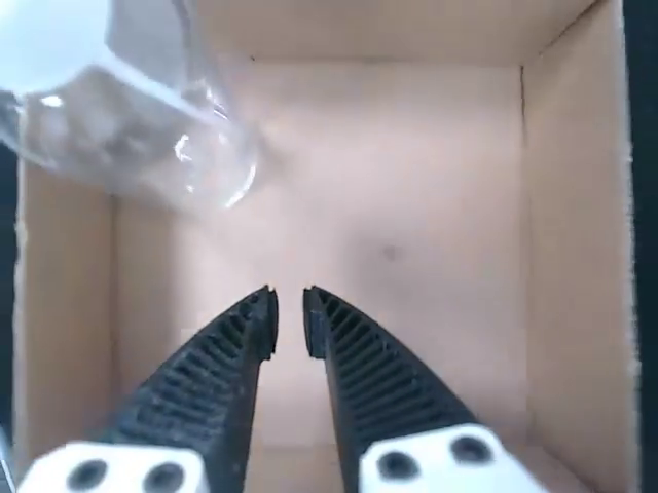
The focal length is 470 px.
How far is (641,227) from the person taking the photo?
0.18 metres

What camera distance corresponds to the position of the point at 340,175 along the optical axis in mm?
183

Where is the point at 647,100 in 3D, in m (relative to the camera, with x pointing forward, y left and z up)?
(0.180, -0.125, 0.054)

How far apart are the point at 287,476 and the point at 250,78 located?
0.497 feet

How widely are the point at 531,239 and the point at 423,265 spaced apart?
0.04 m

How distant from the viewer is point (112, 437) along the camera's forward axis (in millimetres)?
83

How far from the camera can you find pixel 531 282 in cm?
18.8

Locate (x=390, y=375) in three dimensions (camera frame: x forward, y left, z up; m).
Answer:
(0.099, -0.014, -0.029)

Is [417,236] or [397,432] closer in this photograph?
[397,432]

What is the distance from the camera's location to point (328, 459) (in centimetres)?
18.0

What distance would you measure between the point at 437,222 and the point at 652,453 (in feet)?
0.40

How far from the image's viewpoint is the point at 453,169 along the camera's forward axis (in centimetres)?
18.5

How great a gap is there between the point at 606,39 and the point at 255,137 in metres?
0.12

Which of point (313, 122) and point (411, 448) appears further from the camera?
point (313, 122)

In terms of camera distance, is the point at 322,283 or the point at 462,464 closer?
the point at 462,464

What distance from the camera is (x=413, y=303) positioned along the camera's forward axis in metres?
0.18

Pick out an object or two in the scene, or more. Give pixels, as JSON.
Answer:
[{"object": "cardboard box", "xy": [577, 205]}, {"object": "capped bottle", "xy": [135, 113]}]

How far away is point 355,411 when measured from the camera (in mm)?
91
